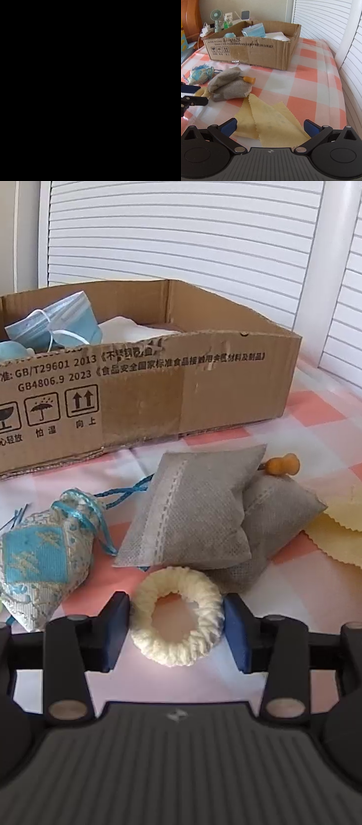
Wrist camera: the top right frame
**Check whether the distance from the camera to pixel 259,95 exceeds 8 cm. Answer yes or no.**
yes

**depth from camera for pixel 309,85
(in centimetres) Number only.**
22

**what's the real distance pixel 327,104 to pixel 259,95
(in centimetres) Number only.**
14

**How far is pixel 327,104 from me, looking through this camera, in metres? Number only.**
0.18

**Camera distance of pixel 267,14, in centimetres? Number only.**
80

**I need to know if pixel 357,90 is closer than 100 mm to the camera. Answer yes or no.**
no

